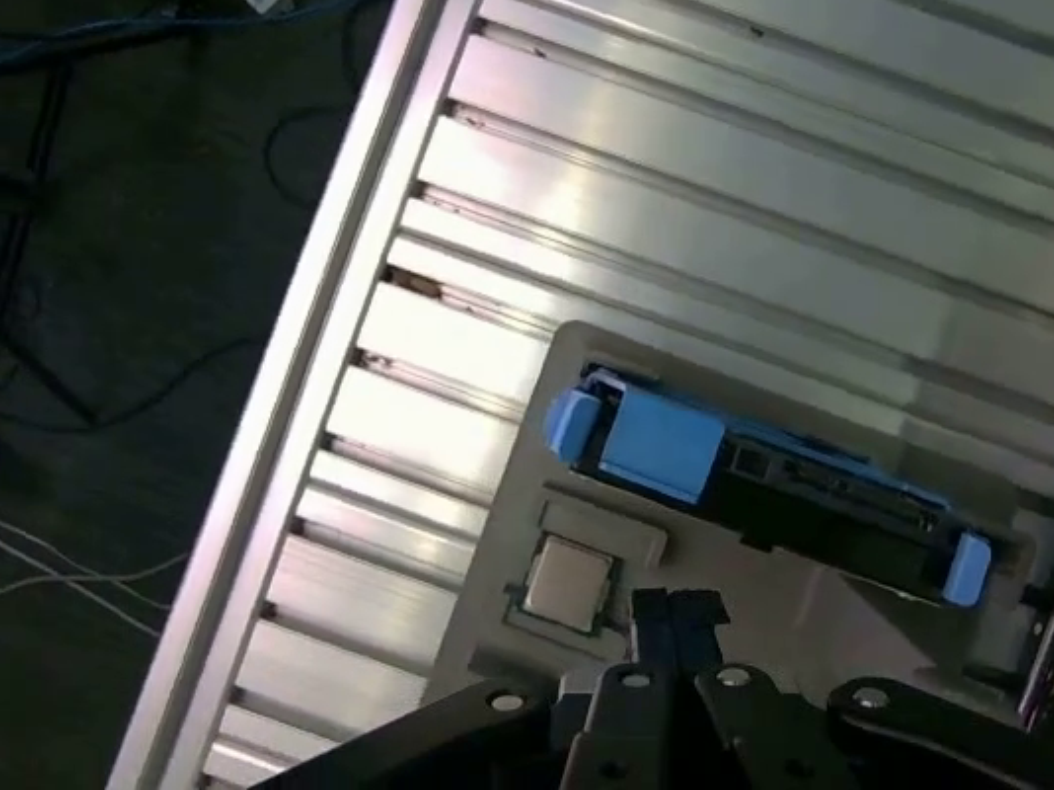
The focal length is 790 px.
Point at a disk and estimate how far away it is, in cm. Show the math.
Pixel: (784, 482)
Edge pixels: (553, 406), (989, 570)
Apparent span = √((989 - 553)² + (570 - 406)²) = 466 px
Actual span ≈ 11.2 cm
Distance from the camera = focal length × actual span / apparent span = 790 × 11.2 / 466 = 19.0 cm
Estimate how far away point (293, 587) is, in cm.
34.7
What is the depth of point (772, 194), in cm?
35.6
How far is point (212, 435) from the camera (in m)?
1.17
